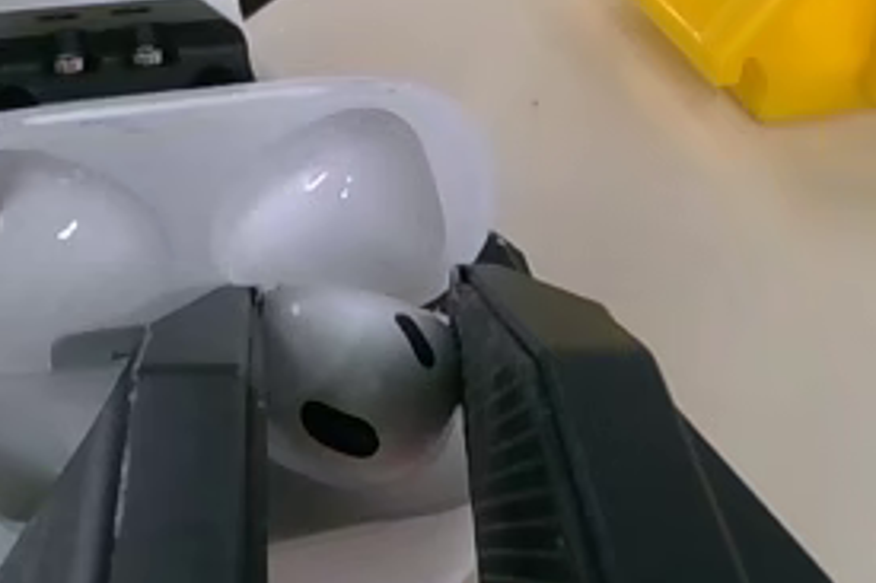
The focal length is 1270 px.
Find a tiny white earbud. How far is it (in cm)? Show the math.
Pixel: (361, 364)
Opposite edges: (361, 291), (361, 482)
Apparent size = 482 − 291 = 191 px
Real size ≈ 1.5 cm
Distance = focal length × real size / apparent size = 1270 × 1.5 / 191 = 10.0 cm
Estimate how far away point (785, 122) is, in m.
0.356
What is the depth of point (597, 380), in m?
0.075
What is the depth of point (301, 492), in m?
0.107
